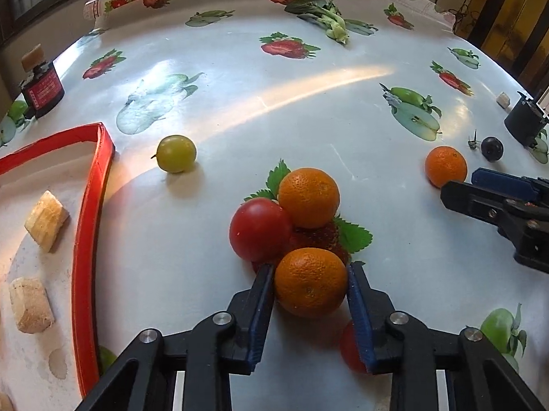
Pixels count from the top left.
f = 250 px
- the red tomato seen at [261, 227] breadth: 3.1 cm
